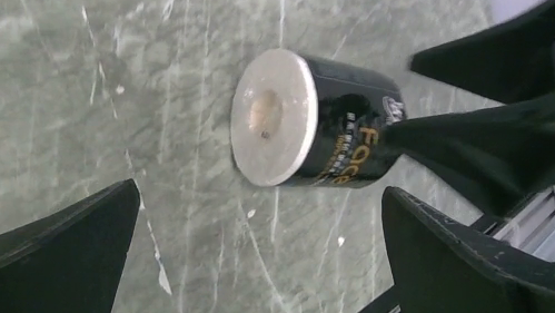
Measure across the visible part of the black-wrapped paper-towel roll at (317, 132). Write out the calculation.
True size ≈ 8.8 cm
Opposite edges: (317, 183), (318, 58)
Size in pixels = √((318 - 317)² + (183 - 58)²) = 125 px
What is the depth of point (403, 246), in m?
0.12
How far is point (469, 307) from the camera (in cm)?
8.2
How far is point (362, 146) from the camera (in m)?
0.31
